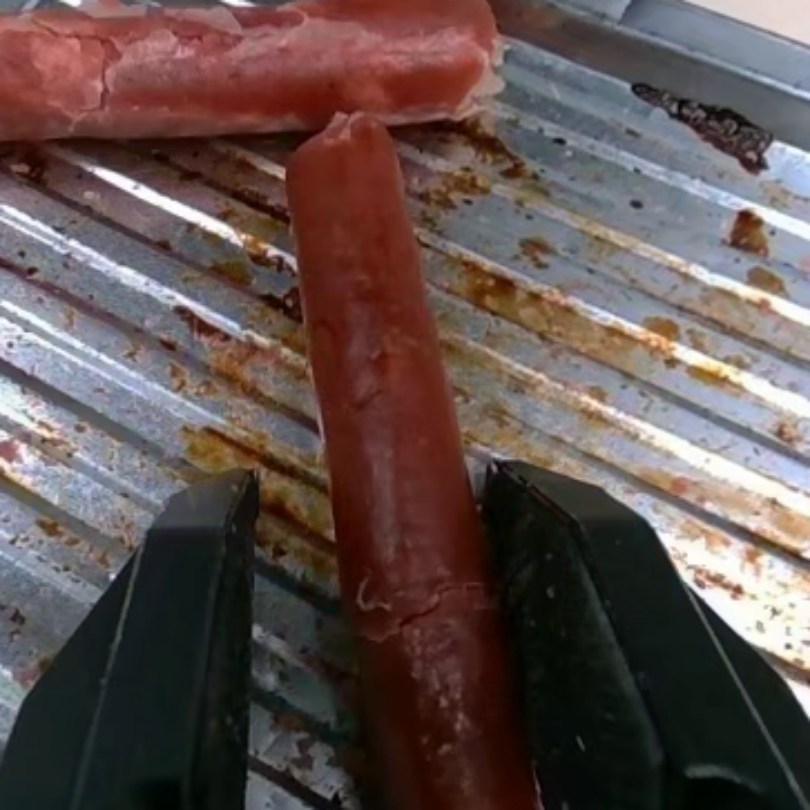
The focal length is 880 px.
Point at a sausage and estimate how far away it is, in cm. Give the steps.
Location: (108, 70)
Edge pixels: (137, 6), (143, 136)
Apparent size = √((143 - 137)² + (136 - 6)²) = 130 px
Physical size ≈ 1.6 cm
Distance from the camera = focal length × physical size / apparent size = 880 × 1.6 / 130 = 10.8 cm
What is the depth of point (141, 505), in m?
0.107
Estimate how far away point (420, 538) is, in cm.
9.0
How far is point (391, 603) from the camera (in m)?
0.089
